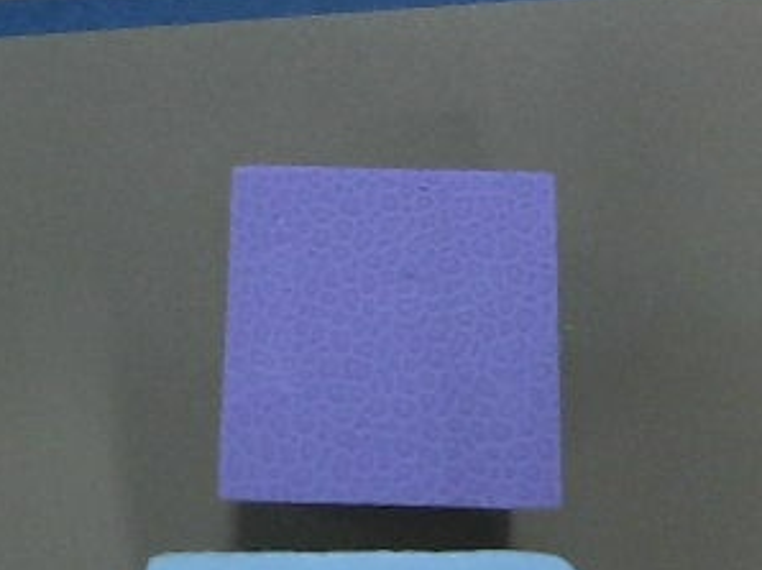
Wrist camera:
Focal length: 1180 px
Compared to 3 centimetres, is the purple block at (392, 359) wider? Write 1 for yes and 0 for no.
1
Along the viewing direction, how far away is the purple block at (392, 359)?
8.9 inches
